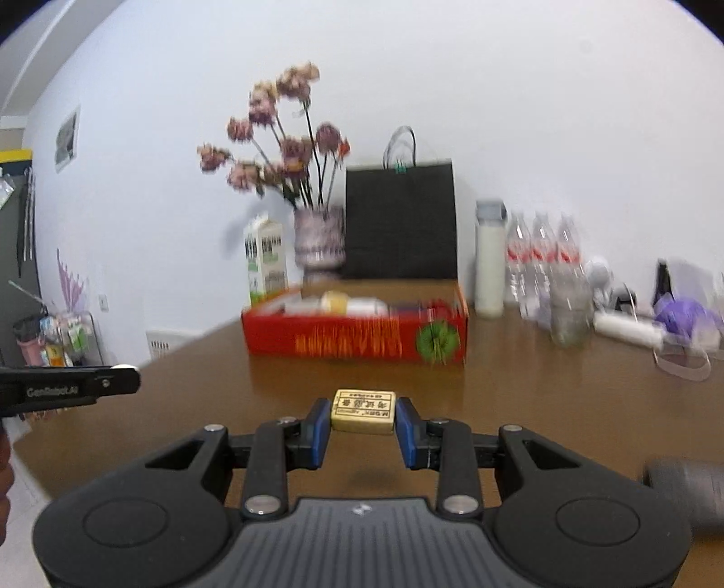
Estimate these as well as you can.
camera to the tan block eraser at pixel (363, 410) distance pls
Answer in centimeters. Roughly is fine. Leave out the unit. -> 13
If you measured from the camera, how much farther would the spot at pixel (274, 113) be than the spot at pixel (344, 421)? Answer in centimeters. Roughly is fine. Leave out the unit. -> 46
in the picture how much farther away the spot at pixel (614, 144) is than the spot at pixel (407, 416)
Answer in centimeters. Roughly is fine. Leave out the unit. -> 46
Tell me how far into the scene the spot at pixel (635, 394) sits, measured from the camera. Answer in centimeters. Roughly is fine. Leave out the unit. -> 31
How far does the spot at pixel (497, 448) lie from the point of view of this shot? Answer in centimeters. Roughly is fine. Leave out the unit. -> 9
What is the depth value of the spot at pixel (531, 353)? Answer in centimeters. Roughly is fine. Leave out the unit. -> 46
